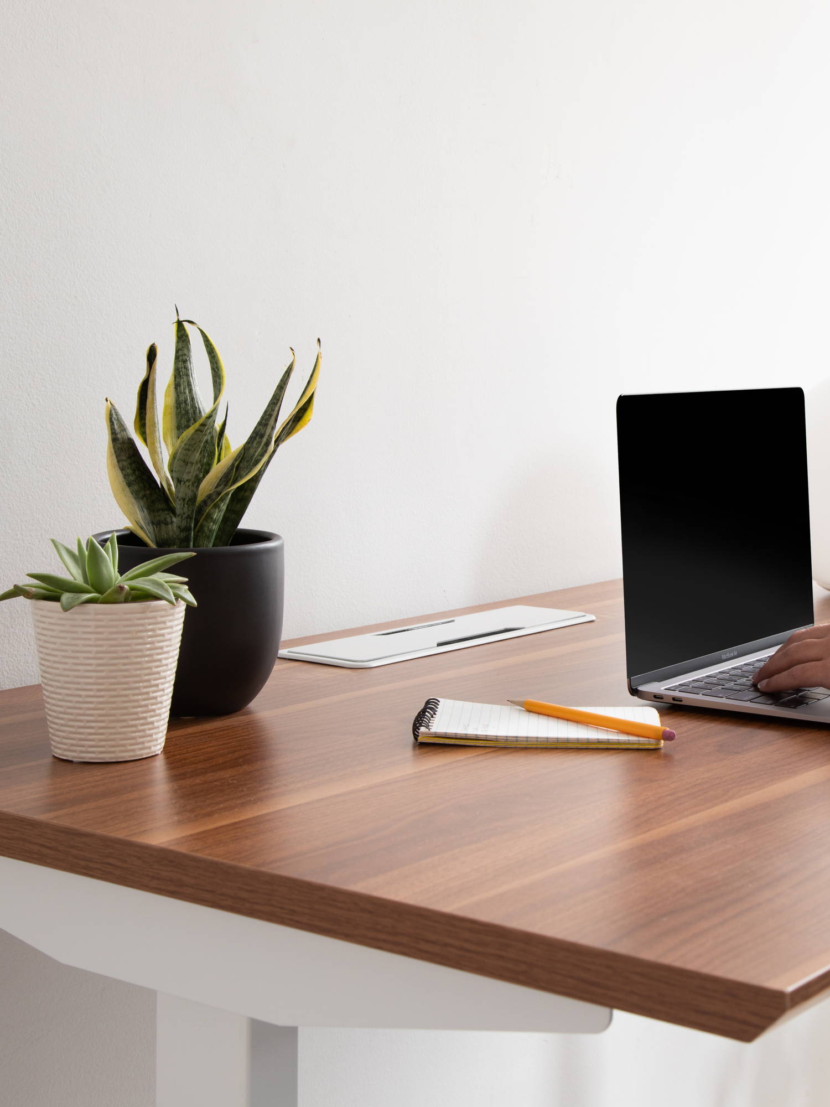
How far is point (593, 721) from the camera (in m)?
0.880
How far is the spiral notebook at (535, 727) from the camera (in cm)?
86.6
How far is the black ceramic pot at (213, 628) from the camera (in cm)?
89.9
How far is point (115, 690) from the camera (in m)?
0.792
